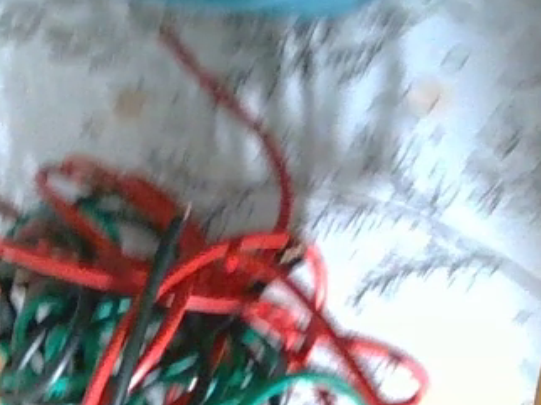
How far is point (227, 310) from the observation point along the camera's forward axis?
0.542ft

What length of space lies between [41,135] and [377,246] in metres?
0.12

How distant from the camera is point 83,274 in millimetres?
153

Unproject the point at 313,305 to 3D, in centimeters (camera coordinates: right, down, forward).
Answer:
(1.1, 2.7, 17.8)

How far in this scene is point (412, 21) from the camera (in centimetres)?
18.4

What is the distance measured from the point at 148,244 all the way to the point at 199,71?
57 mm

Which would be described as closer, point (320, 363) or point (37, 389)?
point (37, 389)

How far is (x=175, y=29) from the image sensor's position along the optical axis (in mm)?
211

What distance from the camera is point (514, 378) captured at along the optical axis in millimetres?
177

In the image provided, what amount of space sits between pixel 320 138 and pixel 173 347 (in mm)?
72

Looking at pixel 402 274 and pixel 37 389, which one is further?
pixel 402 274

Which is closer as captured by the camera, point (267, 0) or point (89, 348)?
point (267, 0)

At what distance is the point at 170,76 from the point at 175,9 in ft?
0.07

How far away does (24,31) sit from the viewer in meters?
0.23

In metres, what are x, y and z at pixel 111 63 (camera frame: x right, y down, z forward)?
(-0.054, -0.047, 0.219)

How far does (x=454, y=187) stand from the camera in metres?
0.18

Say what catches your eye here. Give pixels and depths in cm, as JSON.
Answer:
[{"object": "knot", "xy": [170, 377], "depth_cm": 16.7}]

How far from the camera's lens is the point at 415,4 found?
184 mm
